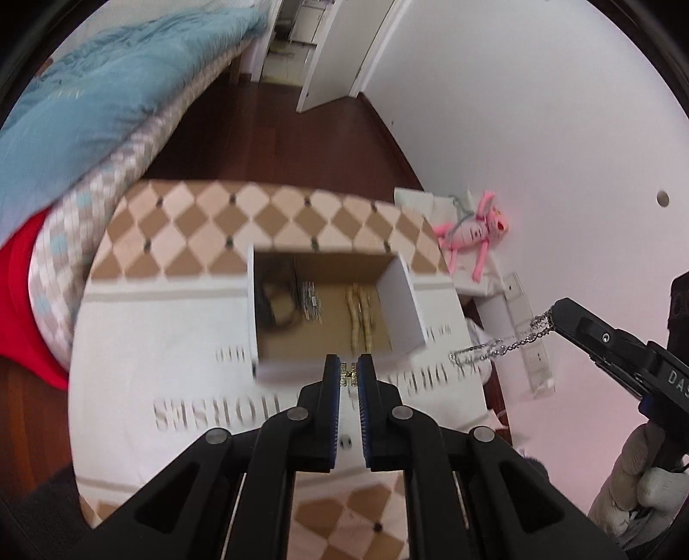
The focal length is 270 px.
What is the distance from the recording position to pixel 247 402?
246 millimetres

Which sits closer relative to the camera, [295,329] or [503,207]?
[295,329]

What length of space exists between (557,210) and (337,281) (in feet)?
2.492

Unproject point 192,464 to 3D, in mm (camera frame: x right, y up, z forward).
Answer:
(-45, -50, 55)

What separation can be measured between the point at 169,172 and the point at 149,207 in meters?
0.850

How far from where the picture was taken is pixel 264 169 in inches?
41.91

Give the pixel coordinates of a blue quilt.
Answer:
(99,99)

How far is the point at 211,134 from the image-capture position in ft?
3.526

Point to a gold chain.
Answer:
(361, 315)

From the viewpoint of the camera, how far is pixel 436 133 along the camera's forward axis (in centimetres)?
110.4

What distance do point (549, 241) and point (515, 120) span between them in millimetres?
479

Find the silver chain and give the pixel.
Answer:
(500,347)

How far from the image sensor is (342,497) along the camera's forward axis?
22.5 cm

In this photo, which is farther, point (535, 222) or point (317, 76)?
point (317, 76)

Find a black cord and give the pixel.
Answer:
[276, 297]

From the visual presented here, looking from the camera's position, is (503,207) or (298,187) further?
(298,187)

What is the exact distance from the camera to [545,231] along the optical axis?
0.656 meters

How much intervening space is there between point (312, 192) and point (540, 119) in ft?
2.813

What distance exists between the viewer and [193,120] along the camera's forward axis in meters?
1.090

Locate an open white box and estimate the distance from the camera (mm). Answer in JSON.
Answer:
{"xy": [405, 297], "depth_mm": 307}

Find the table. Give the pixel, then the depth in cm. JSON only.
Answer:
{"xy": [172, 336], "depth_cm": 24.6}

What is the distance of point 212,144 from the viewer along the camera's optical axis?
104.3cm

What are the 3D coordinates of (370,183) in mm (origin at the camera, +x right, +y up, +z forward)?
(122, 559, 1270)
